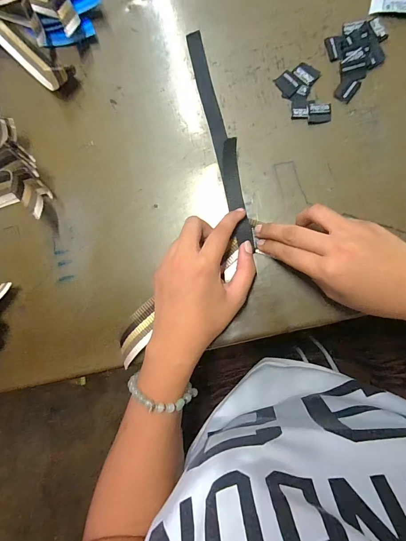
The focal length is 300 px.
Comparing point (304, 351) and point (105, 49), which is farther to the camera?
point (304, 351)

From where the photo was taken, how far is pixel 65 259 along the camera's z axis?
0.332 m

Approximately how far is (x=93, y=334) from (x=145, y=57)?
0.311m

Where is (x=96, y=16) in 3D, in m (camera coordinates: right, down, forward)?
(-0.122, -0.291, 0.347)

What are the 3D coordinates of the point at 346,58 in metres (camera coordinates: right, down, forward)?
(0.144, -0.213, 0.305)

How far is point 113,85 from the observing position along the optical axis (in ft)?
1.110

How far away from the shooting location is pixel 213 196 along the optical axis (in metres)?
0.318

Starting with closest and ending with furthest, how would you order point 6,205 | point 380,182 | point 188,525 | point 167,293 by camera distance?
point 188,525
point 167,293
point 380,182
point 6,205

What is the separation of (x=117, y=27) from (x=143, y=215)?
22.1 centimetres

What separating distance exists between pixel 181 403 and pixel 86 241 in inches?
7.58

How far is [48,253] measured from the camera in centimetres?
33.4

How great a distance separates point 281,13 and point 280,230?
9.64 inches

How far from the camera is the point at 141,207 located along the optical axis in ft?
1.067

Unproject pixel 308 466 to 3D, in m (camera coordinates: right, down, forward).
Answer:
(0.072, 0.134, 0.206)

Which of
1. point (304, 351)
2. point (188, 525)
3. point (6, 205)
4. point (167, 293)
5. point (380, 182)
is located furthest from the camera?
point (304, 351)

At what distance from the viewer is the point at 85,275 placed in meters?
0.324

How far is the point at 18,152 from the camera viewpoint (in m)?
0.298

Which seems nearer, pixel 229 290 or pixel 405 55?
pixel 229 290

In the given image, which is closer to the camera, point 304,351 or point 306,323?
point 306,323

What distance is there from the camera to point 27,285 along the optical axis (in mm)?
332

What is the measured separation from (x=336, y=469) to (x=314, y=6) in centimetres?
42.9

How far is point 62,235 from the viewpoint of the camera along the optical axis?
334 millimetres

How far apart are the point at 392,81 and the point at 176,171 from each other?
0.233 m
